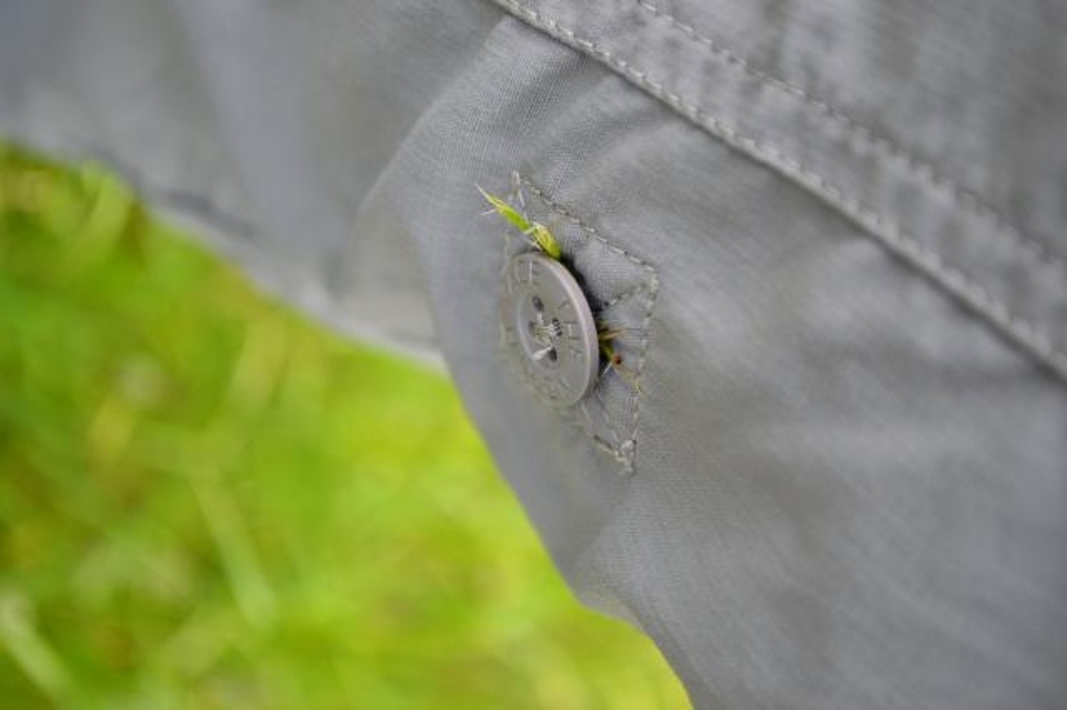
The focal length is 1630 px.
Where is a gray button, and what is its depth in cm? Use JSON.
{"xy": [551, 327], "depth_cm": 17.3}
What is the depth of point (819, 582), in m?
0.154
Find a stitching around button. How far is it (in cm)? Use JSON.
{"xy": [647, 290], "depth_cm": 16.6}
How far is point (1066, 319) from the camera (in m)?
0.141
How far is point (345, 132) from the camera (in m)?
0.213
